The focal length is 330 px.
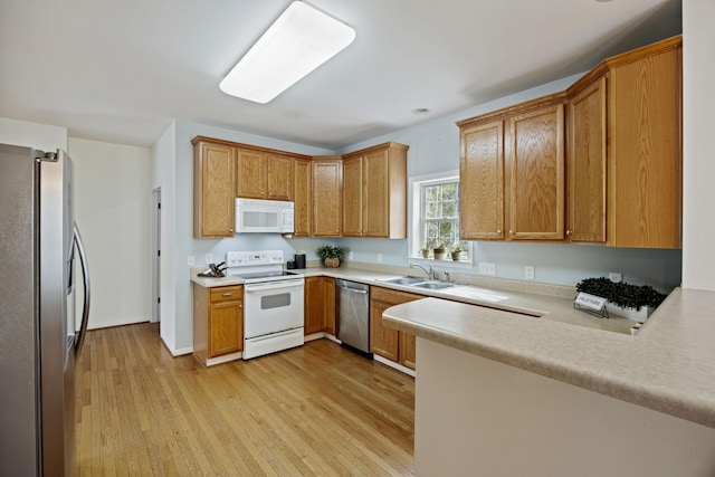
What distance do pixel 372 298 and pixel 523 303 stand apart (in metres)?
1.54

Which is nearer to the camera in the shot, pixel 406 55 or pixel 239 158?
pixel 406 55

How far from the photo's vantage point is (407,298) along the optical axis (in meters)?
3.22

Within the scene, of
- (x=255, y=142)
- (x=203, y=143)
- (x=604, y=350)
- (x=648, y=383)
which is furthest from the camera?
(x=255, y=142)

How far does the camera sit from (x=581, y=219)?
226 cm

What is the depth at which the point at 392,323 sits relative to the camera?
1056mm

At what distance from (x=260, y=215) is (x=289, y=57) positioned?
2.28m

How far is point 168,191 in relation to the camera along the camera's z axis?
3.99 m

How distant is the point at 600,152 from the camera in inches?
80.4

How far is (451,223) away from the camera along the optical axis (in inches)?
145

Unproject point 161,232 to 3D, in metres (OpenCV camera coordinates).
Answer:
(-2.64, -0.08, 4.50)

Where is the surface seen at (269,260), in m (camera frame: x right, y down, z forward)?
(-1.17, 0.30, 4.45)

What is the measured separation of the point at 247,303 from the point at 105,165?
121 inches

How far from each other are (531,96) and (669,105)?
4.31 feet

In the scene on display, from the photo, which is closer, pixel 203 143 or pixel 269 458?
pixel 269 458

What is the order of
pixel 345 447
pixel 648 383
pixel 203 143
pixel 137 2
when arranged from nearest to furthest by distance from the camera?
pixel 648 383
pixel 137 2
pixel 345 447
pixel 203 143

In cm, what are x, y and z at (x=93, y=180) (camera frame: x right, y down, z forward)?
(-362, -80, 459)

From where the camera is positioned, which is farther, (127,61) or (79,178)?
(79,178)

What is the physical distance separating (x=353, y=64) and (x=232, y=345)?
9.76 feet

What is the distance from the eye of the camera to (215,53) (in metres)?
2.33

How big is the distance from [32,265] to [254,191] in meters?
2.90

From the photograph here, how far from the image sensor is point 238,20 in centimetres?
197

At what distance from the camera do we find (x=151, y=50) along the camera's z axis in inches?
90.5
